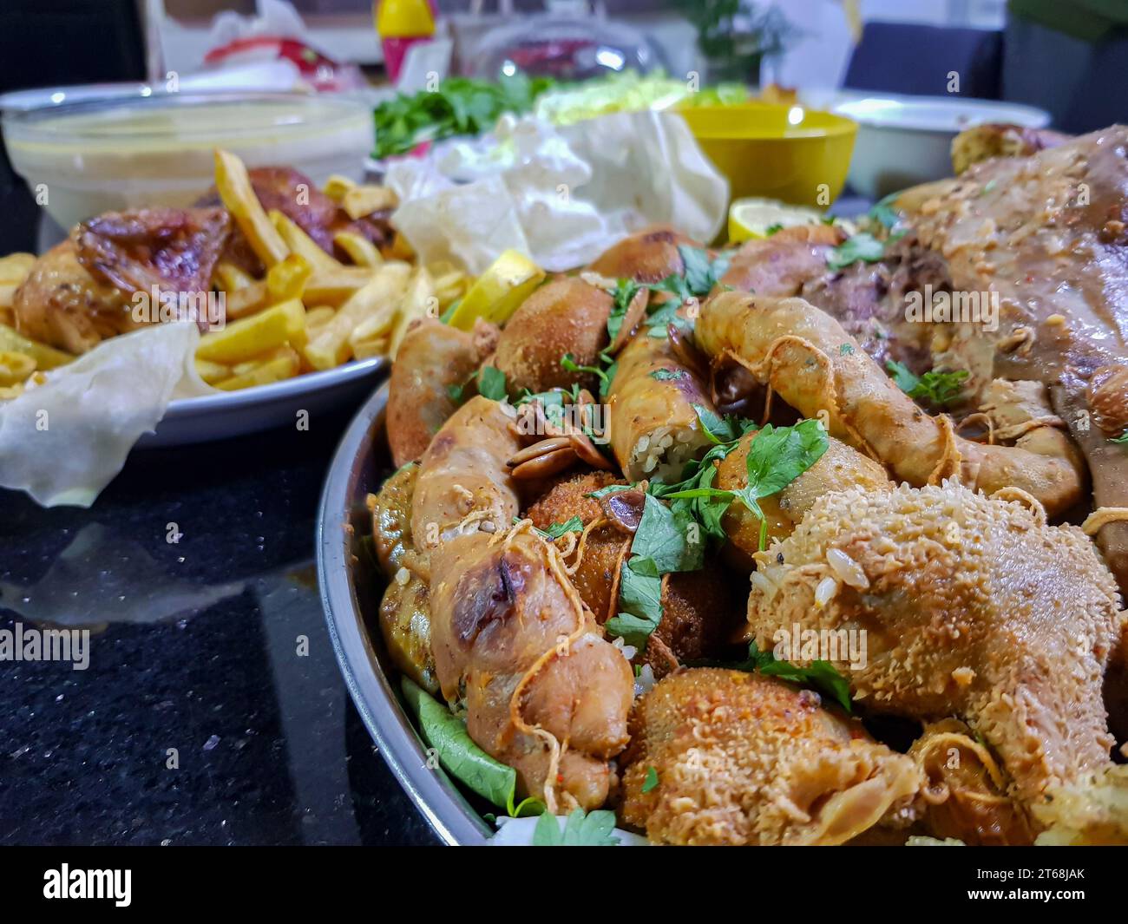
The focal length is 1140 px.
Which is nearer to us in this shot, the french fry at (x=247, y=209) or the breaded fried piece at (x=756, y=765)?
1. the breaded fried piece
2. the french fry
Answer: 1
From the camera, how far is the spot at pixel (x=998, y=233)?
1. 11.0 centimeters
2. 43.3 centimeters
3. 5.6 centimeters
4. 21.9 centimeters
Answer: 2
whether the spot at pixel (x=508, y=626) is farther from the viewer than the spot at pixel (x=224, y=650)
1. No
2. Yes
Answer: 1
